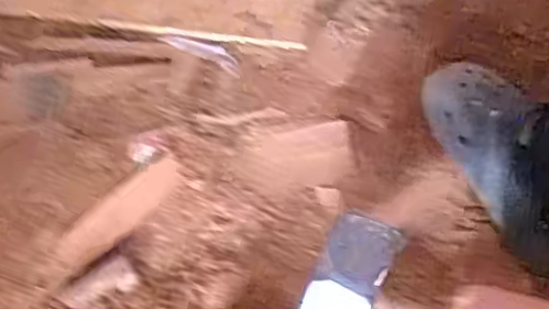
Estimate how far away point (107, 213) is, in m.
0.732
